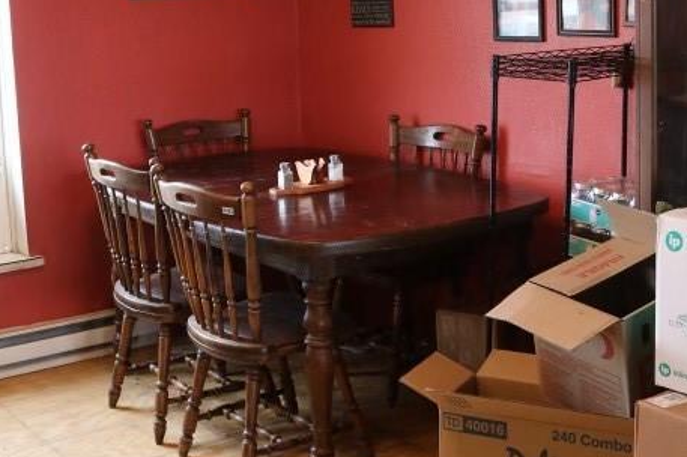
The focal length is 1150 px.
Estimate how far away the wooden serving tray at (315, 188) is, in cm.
371.3
